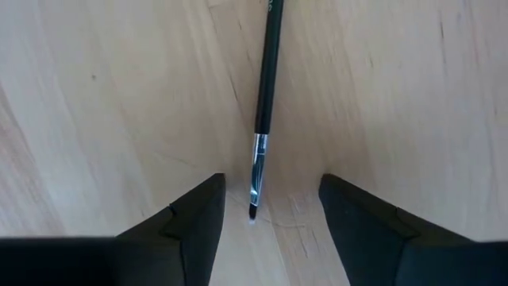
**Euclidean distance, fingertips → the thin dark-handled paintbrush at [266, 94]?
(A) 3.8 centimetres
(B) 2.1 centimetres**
A

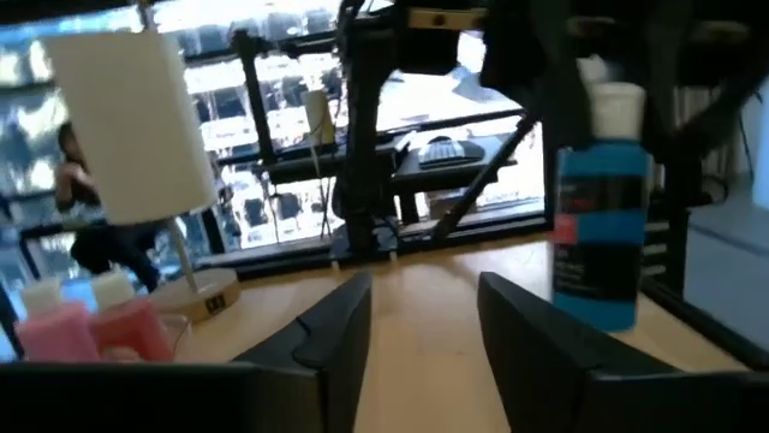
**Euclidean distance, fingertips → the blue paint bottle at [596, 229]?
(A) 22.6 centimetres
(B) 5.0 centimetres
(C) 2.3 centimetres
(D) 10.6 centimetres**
D

